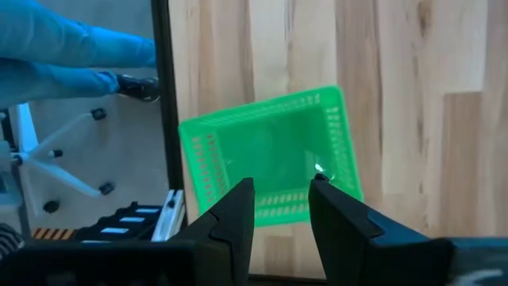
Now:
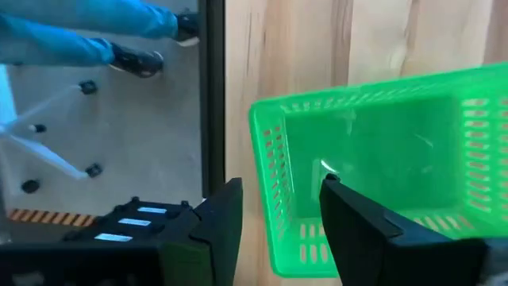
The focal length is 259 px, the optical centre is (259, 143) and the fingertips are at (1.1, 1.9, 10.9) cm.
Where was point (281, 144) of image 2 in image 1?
[215, 152]
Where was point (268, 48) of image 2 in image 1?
[202, 82]
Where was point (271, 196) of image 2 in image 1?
[202, 191]
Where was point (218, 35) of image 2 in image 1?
[171, 76]
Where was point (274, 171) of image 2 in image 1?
[205, 171]
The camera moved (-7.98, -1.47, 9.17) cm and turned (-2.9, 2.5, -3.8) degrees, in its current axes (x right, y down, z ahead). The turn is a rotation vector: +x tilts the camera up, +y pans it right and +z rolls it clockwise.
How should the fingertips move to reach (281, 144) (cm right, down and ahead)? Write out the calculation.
Match in image 1: (215, 152)
Lens distortion: small
With the camera's turn undone = (215, 152) rotated by (2.9, -2.5, 3.8) degrees = (203, 136)
Shift in x = 203 − 281 = -78 px
Pixels from centre = 203 − 259 = -56 px
Depth = (focal length × move right − pixels from centre × move ahead) / shift = (259 × (-7.98) − (-56) × 9.17) / (-78) = (-2066.82 − (-513.52)) / (-78) = -1553.3 / (-78) = 19.9 cm
Right of the camera = (x − centre x) × depth / focal length = (281 − 259) × 19.9 / 259 = 1.7 cm
Down from the camera = (y − centre y) × depth / focal length = (144 − 143) × 19.9 / 259 = 0.1 cm
Offset = (right, down, depth) − fingertips = (1.7, 0.1, 19.9) − (1.1, 1.9, 10.9) = (0.6, -1.8, 9.0) cm
Between the fingers? no
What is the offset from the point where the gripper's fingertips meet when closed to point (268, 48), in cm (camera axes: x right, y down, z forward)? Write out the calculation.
Match in image 1: (202, 82)
Lens distortion: small
With the camera's turn undone = (202, 82) rotated by (2.9, -2.5, 3.8) degrees = (194, 63)
Shift in x = 194 − 268 = -74 px
Pixels from centre = 194 − 259 = -65 px
Depth = (focal length × move right − pixels from centre × move ahead) / shift = (259 × (-7.98) − (-65) × 9.17) / (-74) = (-2066.82 − (-596.05)) / (-74) = -1470.77 / (-74) = 19.9 cm
Right of the camera = (x − centre x) × depth / focal length = (268 − 259) × 19.9 / 259 = 0.7 cm
Down from the camera = (y − centre y) × depth / focal length = (48 − 143) × 19.9 / 259 = -7.3 cm
Offset = (right, down, depth) − fingertips = (0.7, -7.3, 19.9) − (1.1, 1.9, 10.9) = (-0.4, -9.2, 9.0) cm
Between the fingers? no
